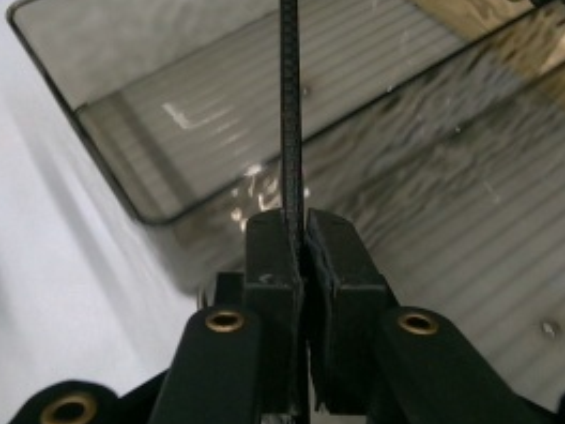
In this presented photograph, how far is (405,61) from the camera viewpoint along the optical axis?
0.30 metres

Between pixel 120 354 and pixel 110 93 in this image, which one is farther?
pixel 110 93

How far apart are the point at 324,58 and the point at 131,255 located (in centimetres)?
17.5

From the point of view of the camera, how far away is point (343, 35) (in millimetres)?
315

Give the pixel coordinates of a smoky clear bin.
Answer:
[116,93]

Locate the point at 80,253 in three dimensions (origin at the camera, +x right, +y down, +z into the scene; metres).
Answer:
(-0.106, 0.022, 0.237)

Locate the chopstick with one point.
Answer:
(287, 84)

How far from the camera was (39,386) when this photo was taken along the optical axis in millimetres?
203

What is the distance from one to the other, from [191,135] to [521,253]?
0.19 m

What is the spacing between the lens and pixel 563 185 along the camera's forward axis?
0.26 meters

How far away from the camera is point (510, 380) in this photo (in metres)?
0.21

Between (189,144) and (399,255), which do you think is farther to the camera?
(189,144)

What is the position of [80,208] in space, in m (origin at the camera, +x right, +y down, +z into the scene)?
(-0.112, -0.002, 0.250)

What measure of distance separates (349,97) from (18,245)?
208 mm

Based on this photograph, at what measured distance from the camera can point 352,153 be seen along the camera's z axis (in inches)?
7.90

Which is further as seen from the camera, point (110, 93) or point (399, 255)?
point (110, 93)

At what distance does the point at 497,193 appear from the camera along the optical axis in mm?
254

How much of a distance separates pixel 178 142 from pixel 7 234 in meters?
0.11

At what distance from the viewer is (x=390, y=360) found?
0.214 feet
